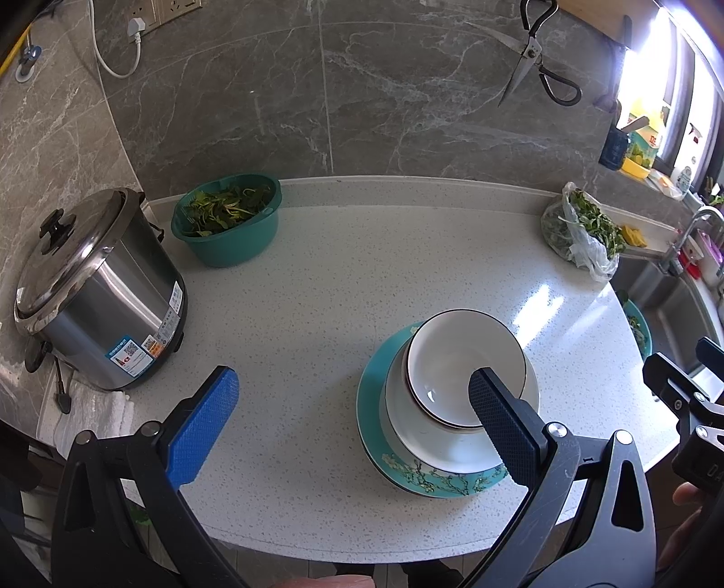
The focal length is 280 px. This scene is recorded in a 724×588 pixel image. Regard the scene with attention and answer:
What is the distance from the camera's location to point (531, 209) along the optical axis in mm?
494

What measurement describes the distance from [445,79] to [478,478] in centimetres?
52.9

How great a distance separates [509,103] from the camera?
1.111ft

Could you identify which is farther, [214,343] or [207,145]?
[207,145]

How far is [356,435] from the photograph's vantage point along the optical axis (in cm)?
26.8

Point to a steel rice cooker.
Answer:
[97, 294]

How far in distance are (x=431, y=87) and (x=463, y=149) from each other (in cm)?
13.0

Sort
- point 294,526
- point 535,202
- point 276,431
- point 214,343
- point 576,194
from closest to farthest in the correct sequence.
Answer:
point 294,526
point 276,431
point 214,343
point 576,194
point 535,202

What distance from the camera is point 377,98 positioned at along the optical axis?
1.202 feet

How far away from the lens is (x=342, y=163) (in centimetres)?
46.6

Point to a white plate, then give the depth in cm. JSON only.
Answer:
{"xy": [457, 452], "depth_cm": 18.6}

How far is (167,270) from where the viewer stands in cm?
31.3

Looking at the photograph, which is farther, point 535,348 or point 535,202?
point 535,202

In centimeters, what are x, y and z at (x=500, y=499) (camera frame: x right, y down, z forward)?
(15.7, 22.4, 20.4)

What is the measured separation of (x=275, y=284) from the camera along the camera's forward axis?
0.404 meters

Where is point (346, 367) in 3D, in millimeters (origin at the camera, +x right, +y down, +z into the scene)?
(-8, 90, 319)

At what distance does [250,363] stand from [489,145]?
0.524 meters

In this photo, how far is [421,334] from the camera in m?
0.233

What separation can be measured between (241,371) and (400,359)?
20.3cm

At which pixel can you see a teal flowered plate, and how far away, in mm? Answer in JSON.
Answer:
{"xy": [435, 481], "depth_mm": 206}
